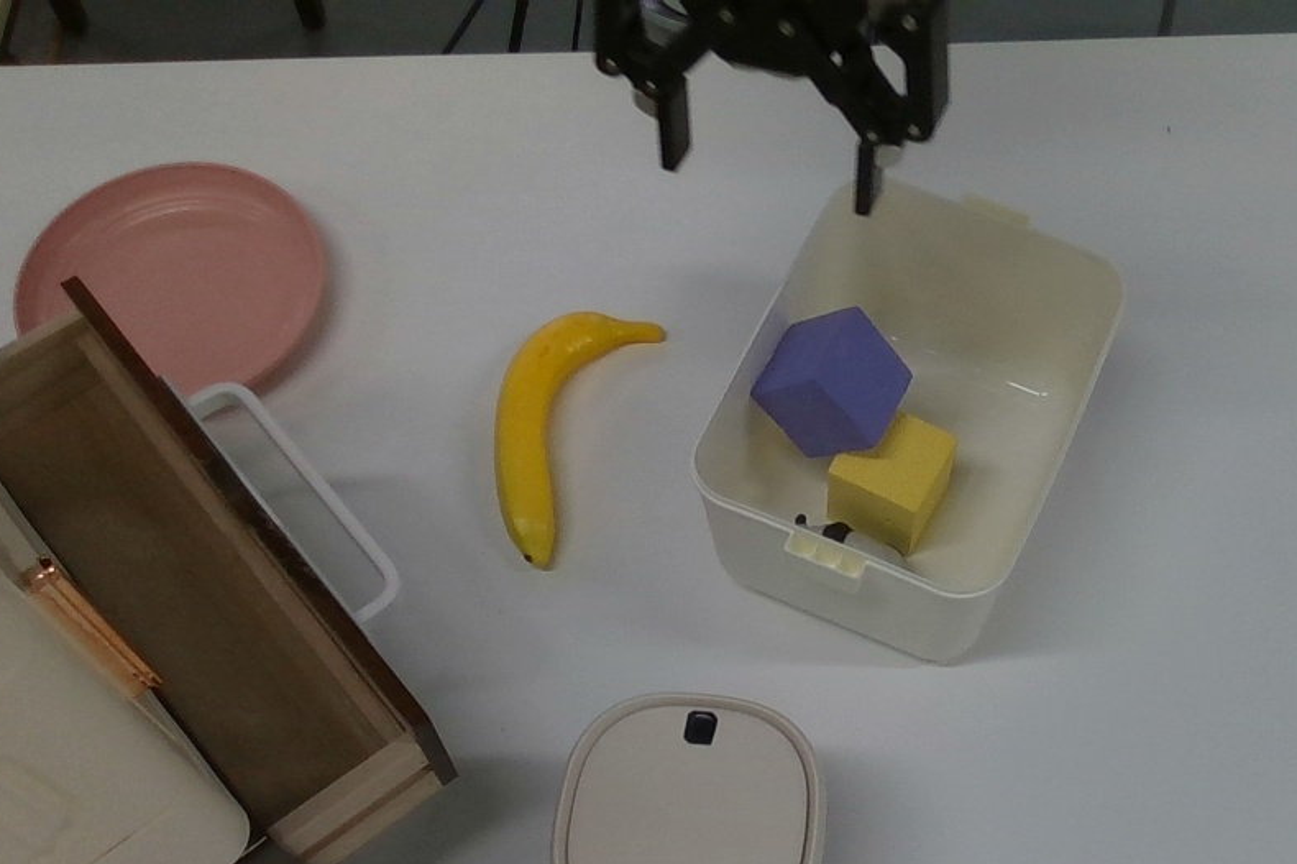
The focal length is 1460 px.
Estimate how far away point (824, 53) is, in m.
0.587
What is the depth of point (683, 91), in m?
0.648
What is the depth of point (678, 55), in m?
0.606
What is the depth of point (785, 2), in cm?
57.9
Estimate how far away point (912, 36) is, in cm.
57.2
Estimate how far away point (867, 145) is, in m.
0.620
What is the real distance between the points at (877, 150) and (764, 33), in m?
0.068
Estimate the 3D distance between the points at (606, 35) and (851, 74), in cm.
10.7
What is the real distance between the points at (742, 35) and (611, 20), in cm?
5.8
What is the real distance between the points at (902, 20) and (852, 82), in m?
0.038
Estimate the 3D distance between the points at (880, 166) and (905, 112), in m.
0.035
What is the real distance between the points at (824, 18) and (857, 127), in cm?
4.8
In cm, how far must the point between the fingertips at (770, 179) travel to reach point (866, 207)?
5.0
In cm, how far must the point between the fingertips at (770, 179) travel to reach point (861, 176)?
5.1
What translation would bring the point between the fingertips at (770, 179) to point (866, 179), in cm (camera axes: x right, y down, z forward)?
4.3, 0.8, -2.9
